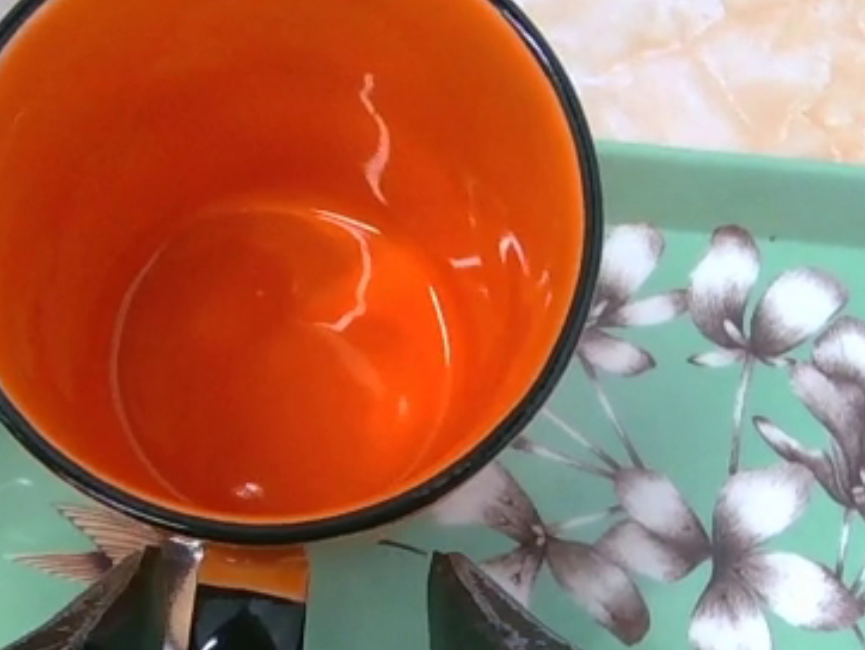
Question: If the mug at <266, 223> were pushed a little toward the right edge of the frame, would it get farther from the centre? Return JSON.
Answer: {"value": "no"}

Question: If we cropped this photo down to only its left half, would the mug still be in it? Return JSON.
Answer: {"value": "yes"}

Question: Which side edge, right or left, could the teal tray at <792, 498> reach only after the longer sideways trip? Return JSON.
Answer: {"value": "left"}

